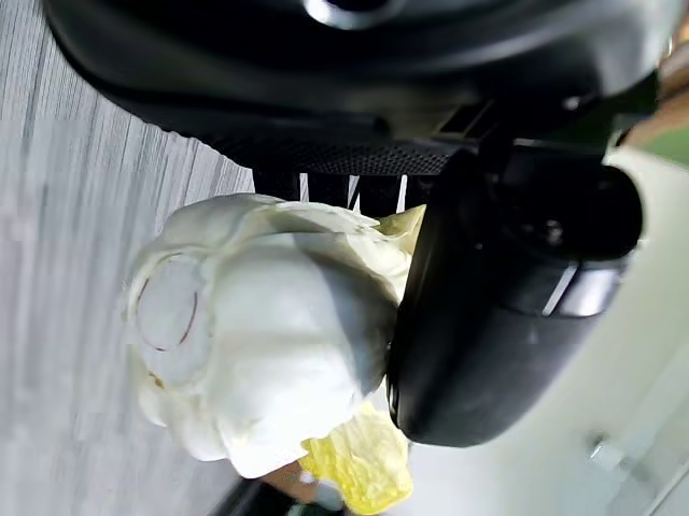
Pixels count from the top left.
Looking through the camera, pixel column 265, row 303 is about 73 mm away.
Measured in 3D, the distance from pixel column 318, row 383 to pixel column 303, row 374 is 4 mm.
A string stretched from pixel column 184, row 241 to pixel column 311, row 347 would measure 41 mm.
